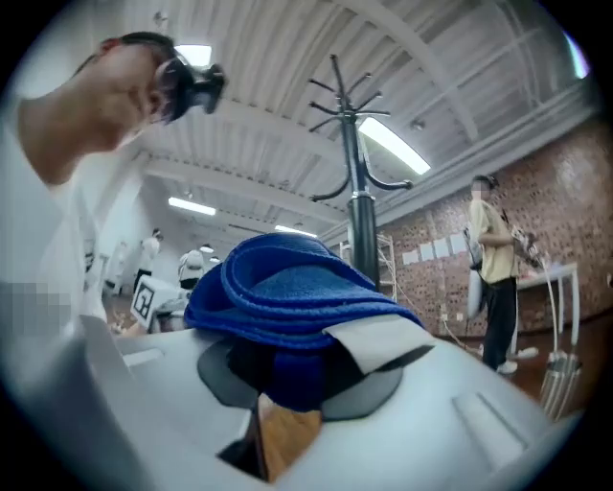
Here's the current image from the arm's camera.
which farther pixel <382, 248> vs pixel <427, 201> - pixel <382, 248>
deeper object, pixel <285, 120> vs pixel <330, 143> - pixel <330, 143>
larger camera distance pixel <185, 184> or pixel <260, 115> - pixel <185, 184>
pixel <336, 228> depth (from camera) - 3.91 m
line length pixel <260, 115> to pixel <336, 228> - 3.10 m
